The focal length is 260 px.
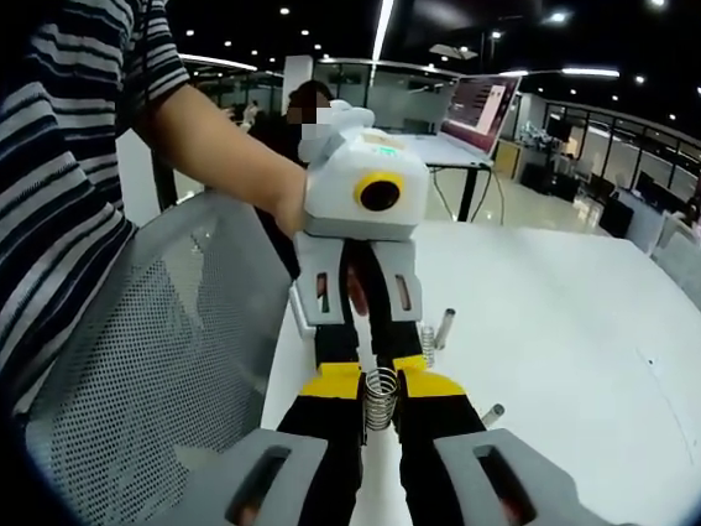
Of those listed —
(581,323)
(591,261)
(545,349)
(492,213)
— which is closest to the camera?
(545,349)

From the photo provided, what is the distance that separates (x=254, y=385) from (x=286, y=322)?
9.4 centimetres

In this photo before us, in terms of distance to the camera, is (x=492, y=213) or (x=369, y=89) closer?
(x=492, y=213)

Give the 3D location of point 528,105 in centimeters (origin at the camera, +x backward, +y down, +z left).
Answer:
(-399.6, -348.3, -385.2)

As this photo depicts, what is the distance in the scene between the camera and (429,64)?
14.843 feet

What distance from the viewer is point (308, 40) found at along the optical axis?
13.285 feet

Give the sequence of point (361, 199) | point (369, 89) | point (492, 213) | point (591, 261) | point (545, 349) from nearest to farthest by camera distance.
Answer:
point (361, 199) → point (545, 349) → point (591, 261) → point (492, 213) → point (369, 89)

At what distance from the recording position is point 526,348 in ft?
0.900

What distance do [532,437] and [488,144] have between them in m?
0.607

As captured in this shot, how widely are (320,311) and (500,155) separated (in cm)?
560.4

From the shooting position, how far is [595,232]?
2782 millimetres

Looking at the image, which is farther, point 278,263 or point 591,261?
point 591,261

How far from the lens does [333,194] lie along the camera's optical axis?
141 millimetres

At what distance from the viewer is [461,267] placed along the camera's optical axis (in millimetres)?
431

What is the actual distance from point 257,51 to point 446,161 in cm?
631.1

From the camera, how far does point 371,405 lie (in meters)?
0.115

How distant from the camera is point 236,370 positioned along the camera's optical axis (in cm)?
24.4

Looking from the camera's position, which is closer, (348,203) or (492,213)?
(348,203)

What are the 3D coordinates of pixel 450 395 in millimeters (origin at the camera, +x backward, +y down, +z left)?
(-78, 46, -34)

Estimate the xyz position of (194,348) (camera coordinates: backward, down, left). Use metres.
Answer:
(-0.211, 0.082, 0.152)

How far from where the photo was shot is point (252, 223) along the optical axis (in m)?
0.338

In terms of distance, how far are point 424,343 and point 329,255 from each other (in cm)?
18.5

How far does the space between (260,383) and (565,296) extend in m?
0.509
